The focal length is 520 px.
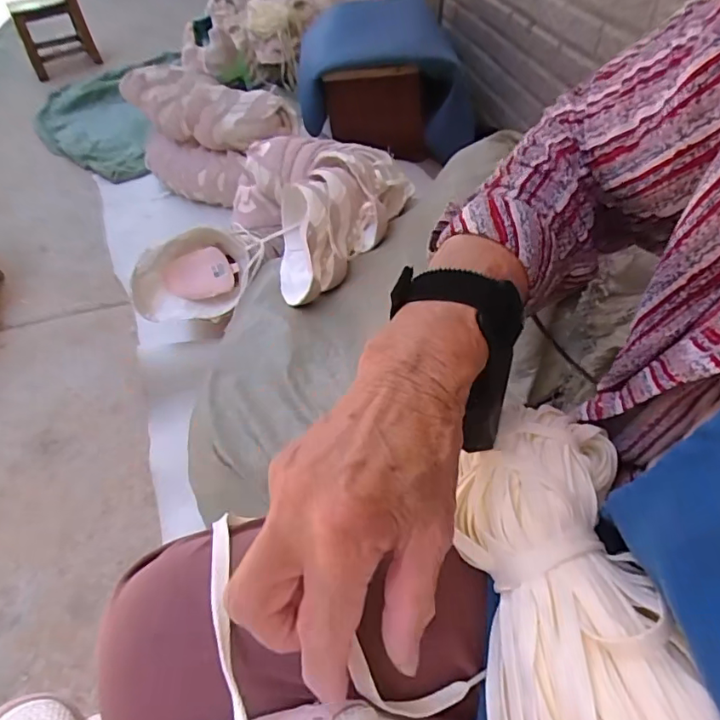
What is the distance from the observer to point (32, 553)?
0.763m

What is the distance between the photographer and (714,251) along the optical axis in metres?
0.216

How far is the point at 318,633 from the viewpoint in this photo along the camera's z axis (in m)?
0.185

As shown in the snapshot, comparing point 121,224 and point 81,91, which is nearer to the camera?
point 121,224

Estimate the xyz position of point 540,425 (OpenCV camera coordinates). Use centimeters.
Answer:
(9.8, 3.6, 28.3)

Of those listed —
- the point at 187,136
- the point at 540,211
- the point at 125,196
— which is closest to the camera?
the point at 540,211

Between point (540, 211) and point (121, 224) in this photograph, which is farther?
point (121, 224)

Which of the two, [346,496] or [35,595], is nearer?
[346,496]

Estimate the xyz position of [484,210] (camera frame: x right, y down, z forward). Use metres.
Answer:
(0.065, -0.078, 0.272)

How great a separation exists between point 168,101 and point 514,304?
138.2 centimetres

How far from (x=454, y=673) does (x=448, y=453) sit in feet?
0.439

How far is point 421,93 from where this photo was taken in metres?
1.365

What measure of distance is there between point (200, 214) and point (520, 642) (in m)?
1.554

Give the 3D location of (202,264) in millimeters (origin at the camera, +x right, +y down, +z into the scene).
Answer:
(-277, -168, 912)

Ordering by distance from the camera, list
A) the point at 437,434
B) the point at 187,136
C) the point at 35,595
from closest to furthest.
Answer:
1. the point at 437,434
2. the point at 35,595
3. the point at 187,136

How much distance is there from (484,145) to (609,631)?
648 millimetres

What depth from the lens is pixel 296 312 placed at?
2.560ft

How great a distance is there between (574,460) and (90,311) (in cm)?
115.1

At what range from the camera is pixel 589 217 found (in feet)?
0.931

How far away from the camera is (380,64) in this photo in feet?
4.256

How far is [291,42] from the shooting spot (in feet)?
6.554

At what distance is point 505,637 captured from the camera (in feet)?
0.782

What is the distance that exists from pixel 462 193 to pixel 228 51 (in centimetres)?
111.9
